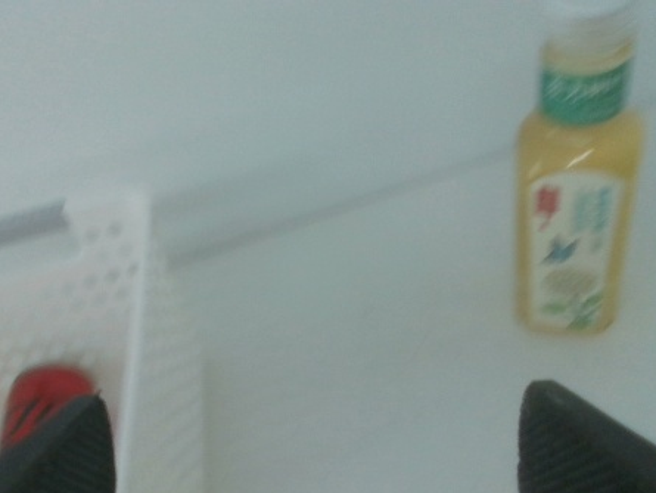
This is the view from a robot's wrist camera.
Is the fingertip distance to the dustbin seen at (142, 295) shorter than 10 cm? nope
